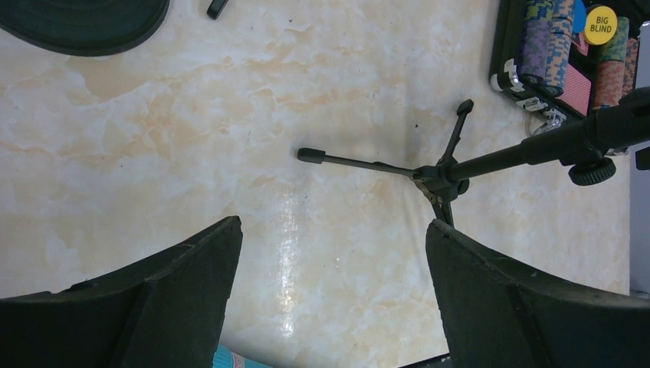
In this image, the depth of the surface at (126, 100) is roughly 9 inches.
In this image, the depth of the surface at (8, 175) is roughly 7 inches.
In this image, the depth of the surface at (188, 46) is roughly 9 inches.
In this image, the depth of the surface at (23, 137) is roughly 8 inches.
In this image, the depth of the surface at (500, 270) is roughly 3 inches.
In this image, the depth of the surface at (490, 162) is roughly 10 inches.
